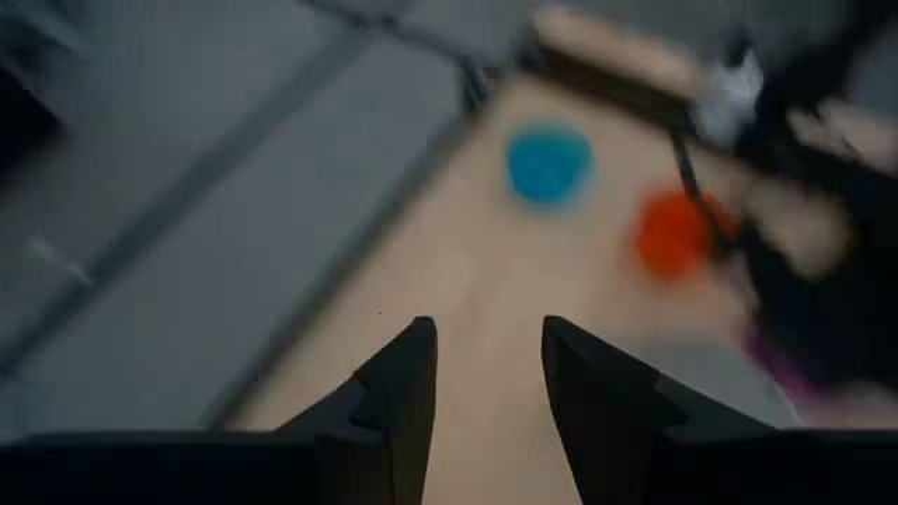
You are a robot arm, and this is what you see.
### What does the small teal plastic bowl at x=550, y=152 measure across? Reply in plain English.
The estimated width of the small teal plastic bowl at x=550, y=152 is 11.5 cm.

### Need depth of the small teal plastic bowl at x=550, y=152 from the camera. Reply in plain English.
The z-distance from the camera to the small teal plastic bowl at x=550, y=152 is 64.3 cm.

